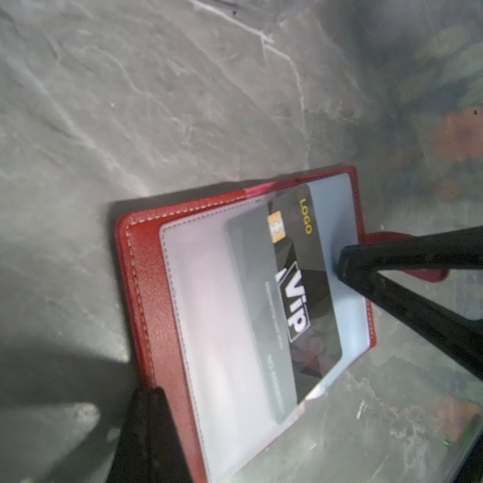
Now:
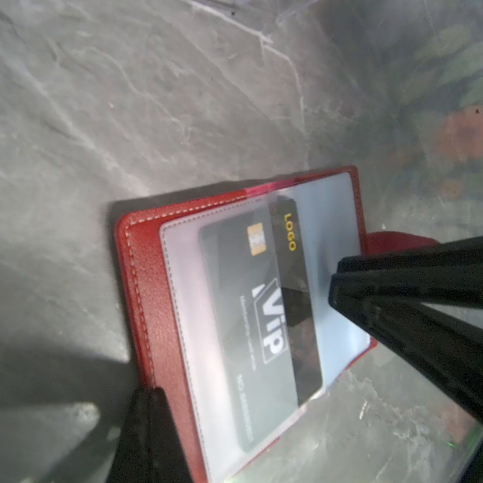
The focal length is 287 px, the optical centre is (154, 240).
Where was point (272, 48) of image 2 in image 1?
[273, 47]
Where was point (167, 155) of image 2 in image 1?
[168, 155]
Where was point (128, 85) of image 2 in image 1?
[129, 84]
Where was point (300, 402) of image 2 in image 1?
[299, 402]
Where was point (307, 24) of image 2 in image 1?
[308, 24]
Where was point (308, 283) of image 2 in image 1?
moved
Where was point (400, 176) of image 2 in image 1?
[399, 177]
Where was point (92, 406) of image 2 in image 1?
[92, 407]
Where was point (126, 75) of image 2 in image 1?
[127, 74]
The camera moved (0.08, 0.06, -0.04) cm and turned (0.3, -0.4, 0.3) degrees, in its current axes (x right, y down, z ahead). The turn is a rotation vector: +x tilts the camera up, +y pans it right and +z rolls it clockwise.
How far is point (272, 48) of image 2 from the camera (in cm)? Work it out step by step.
Match in image 1: (273, 47)
Lens distortion: small, but non-square pixels can throw off triangulation
Depth by eye ≈ 14.6 cm
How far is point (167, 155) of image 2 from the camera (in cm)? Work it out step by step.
Match in image 1: (168, 155)
Lens distortion: small, but non-square pixels can throw off triangulation
Depth by eye ≈ 11.1 cm
